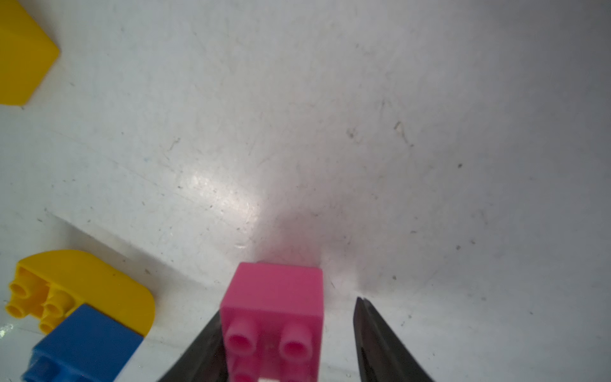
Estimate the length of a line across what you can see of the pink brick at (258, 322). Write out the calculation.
True span ≈ 3.2 cm
Edge pixels: (221, 322), (322, 322)
Span in the image = 322 - 221 = 101 px
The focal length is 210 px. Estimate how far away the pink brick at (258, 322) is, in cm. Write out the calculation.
Depth = focal length × true span / span in the image = 210 × 3.2 / 101 = 6.7 cm
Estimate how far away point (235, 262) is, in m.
0.106
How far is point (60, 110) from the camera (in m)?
0.085
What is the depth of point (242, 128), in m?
0.082
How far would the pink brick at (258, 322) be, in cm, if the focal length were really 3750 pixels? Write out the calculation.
Depth = focal length × true span / span in the image = 3750 × 3.2 / 101 = 118.8 cm
